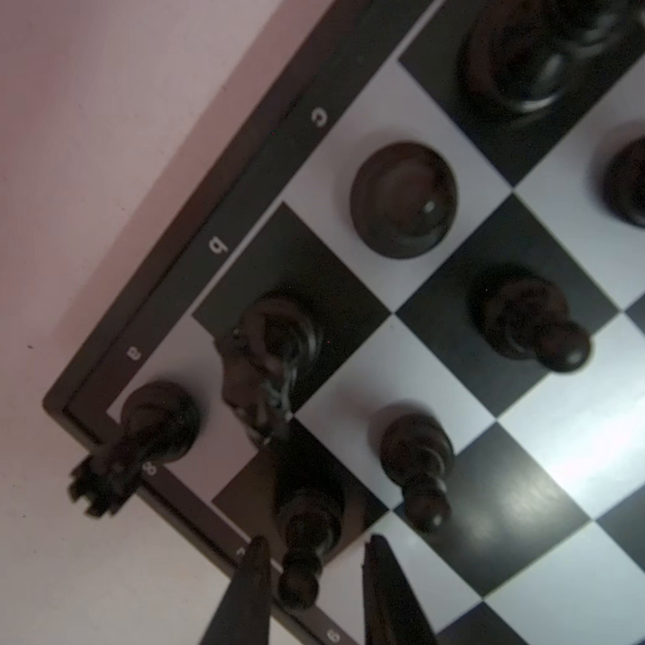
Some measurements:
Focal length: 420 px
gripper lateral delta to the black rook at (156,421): 3 cm left
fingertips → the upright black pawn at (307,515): 1 cm
